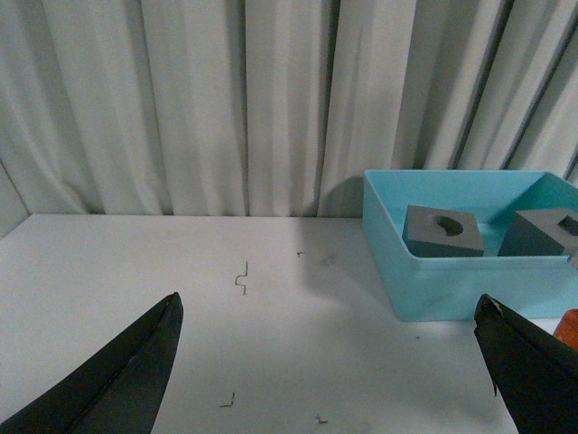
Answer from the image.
Q1. How far in front of the tool tip does the gray cube at (436, 232) sit along the gripper's axis, ignoring sideways offset, in centimetres? Leave out the unit.
A1. 31.0

Q2. how far is the blue box at (428, 288) in front of gripper along the direction its pointing
I need it in centimetres. Leave out the unit.
A2. 23.0

Q3. Left or right of the claw is the blue box at (428, 288)?
A3. right

